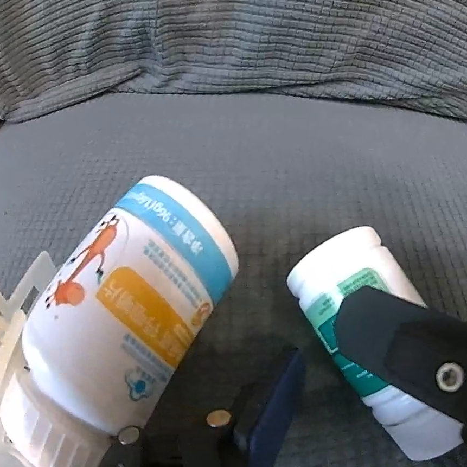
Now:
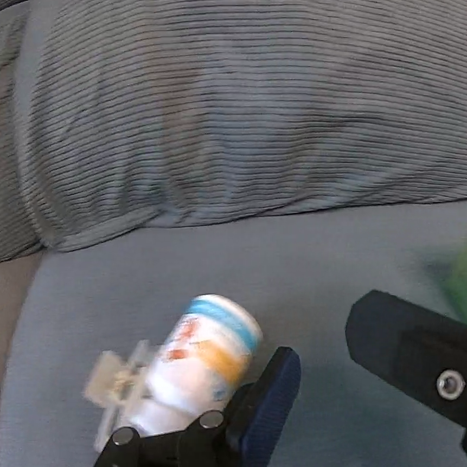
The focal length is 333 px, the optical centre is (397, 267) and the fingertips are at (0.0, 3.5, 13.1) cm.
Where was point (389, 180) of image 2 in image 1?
[462, 85]
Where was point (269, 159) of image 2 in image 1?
[310, 10]
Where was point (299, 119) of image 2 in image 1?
out of view
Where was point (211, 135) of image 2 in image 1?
out of view
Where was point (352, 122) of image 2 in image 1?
out of view
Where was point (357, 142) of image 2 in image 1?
[437, 22]
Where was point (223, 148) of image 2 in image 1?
out of view
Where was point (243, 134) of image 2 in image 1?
out of view
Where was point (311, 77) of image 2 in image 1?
out of view
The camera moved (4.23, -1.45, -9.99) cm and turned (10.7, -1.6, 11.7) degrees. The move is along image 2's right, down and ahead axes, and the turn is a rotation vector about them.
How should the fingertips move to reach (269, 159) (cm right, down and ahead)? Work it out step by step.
In image 1: (310, 10)
Lens distortion: too large to triangulate
Depth by eye ≈ 29.0 cm
Right of the camera ≈ -12.3 cm
Down from the camera ≈ -10.4 cm
From the fingertips = (right, down, depth) - fingertips = (-12.3, -10.4, 29.0) - (0.0, 3.5, 13.1) = (-12.3, -13.9, 15.9) cm
If I closed now, would that point be between the fingertips? no
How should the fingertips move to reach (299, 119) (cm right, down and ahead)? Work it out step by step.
In image 1: out of view, so can't triangulate
Depth by eye ≈ 27.7 cm
Right of the camera ≈ -9.1 cm
Down from the camera ≈ -13.7 cm
From the fingertips = (right, down, depth) - fingertips = (-9.1, -13.7, 27.7) - (0.0, 3.5, 13.1) = (-9.1, -17.2, 14.6) cm
If I closed now, would that point be between the fingertips? no
